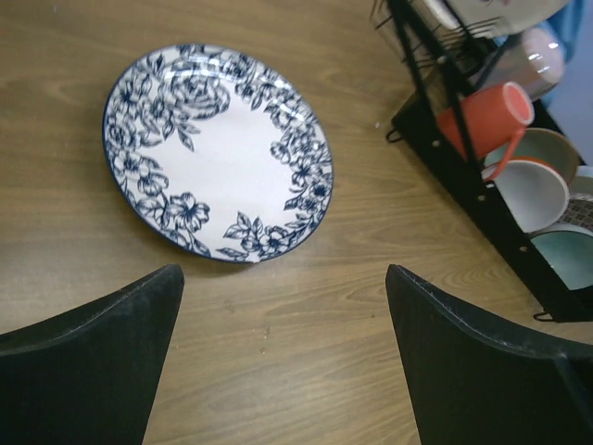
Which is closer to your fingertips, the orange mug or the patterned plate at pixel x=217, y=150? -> Closer one's the patterned plate.
